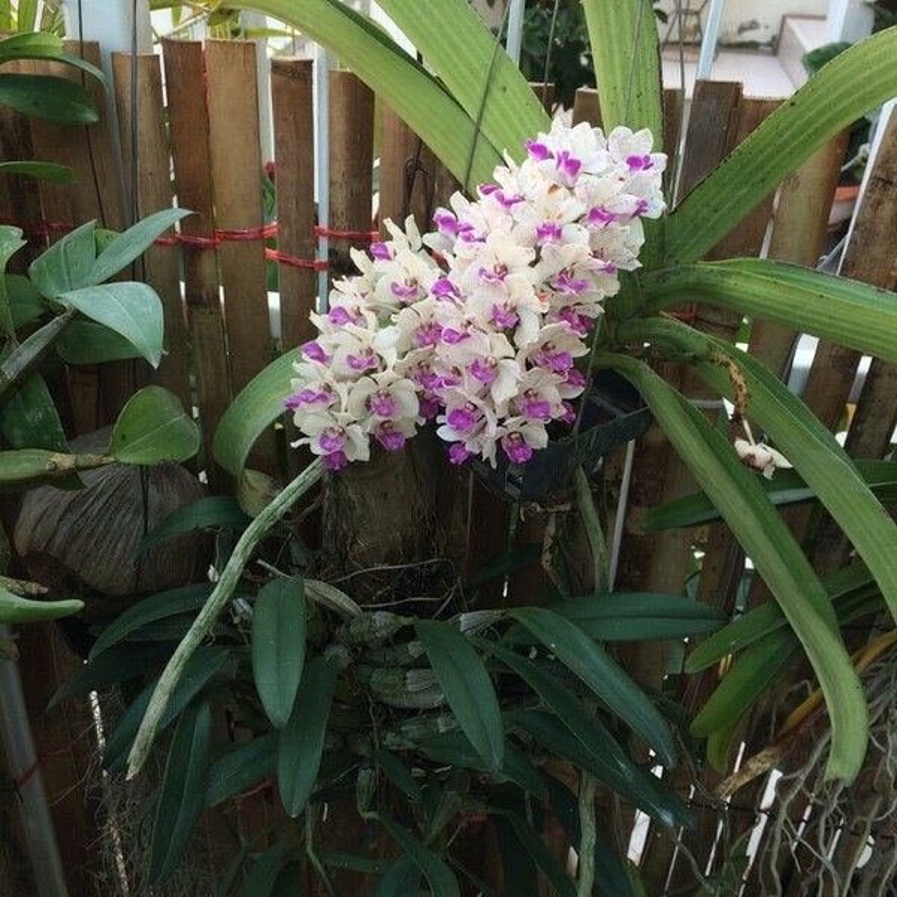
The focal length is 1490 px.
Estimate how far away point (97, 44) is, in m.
1.061
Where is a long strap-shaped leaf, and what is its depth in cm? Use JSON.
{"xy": [764, 555], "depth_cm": 94.1}
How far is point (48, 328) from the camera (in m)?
0.988
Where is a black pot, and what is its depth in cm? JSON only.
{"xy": [567, 453], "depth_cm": 90.4}
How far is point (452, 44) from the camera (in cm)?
92.0
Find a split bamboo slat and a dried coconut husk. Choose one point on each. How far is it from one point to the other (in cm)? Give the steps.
Split bamboo slat: pixel (202, 229), depth: about 109.9 cm
Dried coconut husk: pixel (109, 532), depth: about 104.0 cm
Offset across the image: about 22.8 cm
Depth offset = 109.9 - 104.0 = 5.9 cm
Total distance = sqrt(offset across the image^2 + depth offset^2) = sqrt(22.8^2 + 5.9^2) = 23.6 cm
